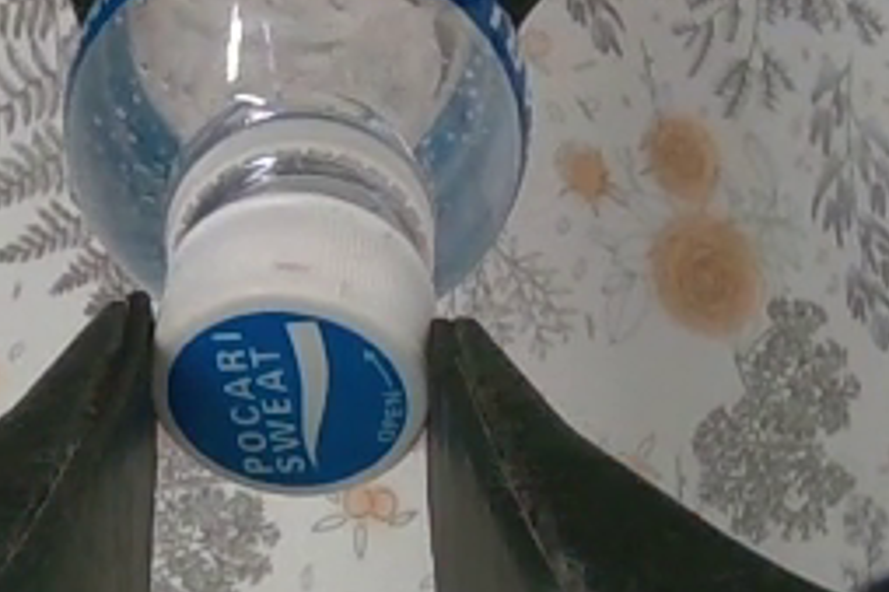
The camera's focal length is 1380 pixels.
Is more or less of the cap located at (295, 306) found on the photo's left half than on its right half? More.
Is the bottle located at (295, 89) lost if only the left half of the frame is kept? No.
